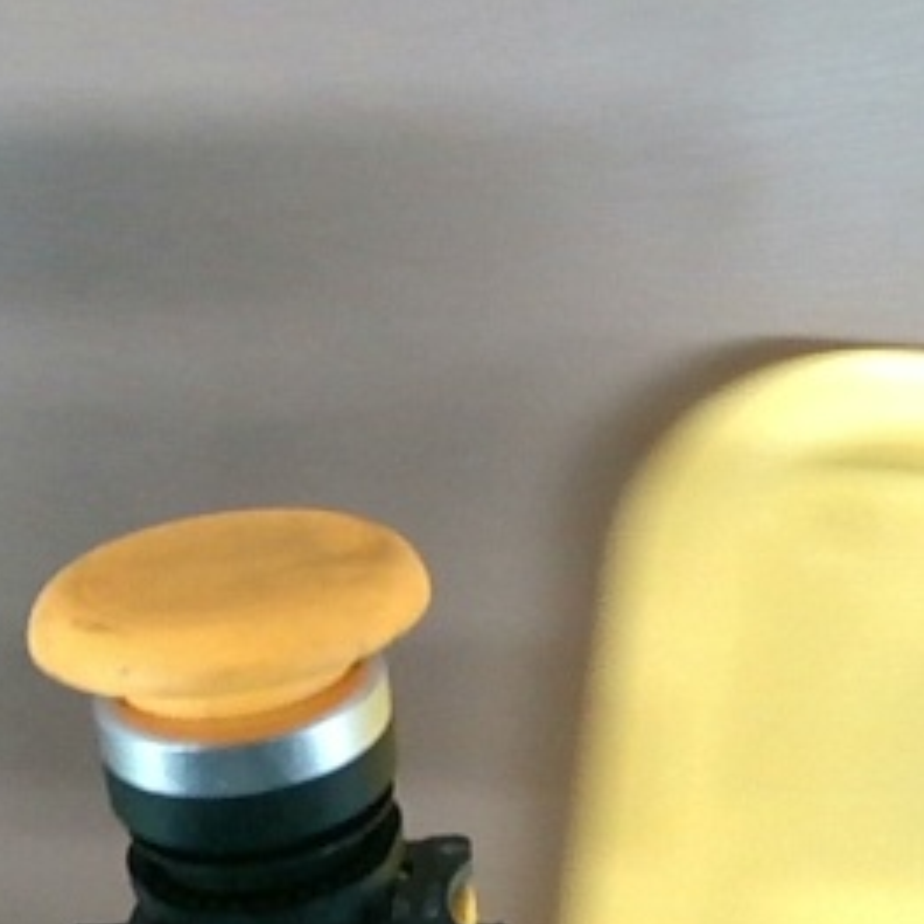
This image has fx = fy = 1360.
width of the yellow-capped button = 3.8 centimeters
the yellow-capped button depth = 12.4 centimeters
